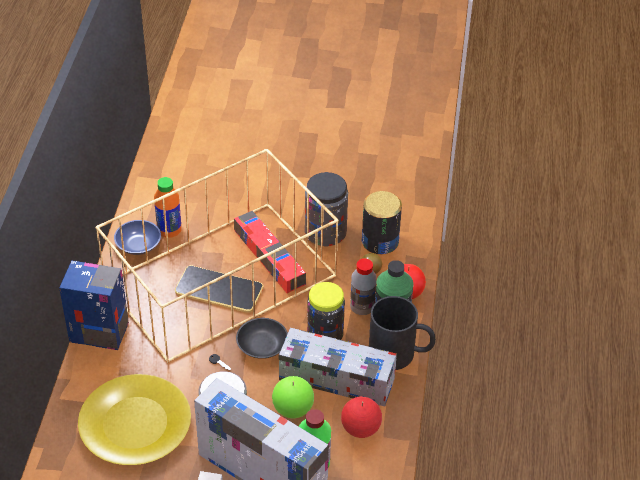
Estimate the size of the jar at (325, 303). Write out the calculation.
True size ~ 9.7 cm
Endpoints: (324, 335), (327, 282)
Size in pixels = sqrt((327 - 324)**2 + (335 - 282)**2) = 53 px
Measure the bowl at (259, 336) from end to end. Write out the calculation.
True size ~ 8.4 cm
Endpoints: (239, 328), (281, 346)
Size in pixels = sqrt((281 - 239)**2 + (346 - 328)**2) = 46 px
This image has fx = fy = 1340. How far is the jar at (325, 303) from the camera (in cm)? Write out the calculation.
Depth = focal length * true size / size in pixels = 1340 * 9.7 / 53 = 245.2 cm
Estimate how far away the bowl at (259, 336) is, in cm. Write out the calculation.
Depth = focal length * true size / size in pixels = 1340 * 8.4 / 46 = 244.7 cm
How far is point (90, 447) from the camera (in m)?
2.291
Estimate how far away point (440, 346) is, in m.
3.571
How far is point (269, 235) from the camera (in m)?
2.621
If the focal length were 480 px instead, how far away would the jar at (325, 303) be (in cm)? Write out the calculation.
Depth = focal length * true size / size in pixels = 480 * 9.7 / 53 = 87.8 cm
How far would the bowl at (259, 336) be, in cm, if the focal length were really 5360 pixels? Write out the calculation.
Depth = focal length * true size / size in pixels = 5360 * 8.4 / 46 = 978.8 cm
